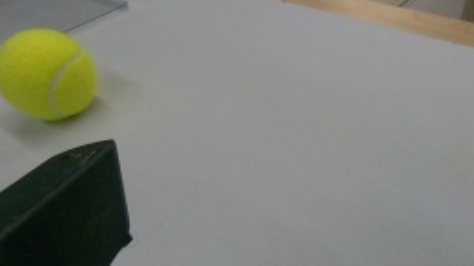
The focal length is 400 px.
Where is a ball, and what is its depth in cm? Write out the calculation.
Location: (48, 75)
Edges: (44, 28), (44, 119)
Size in the image = 119 - 28 = 91 px
Real size ≈ 6.6 cm
Distance = focal length · real size / size in the image = 400 · 6.6 / 91 = 29.0 cm
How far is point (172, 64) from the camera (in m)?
0.37
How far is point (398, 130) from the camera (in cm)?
28.8
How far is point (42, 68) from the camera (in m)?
0.27
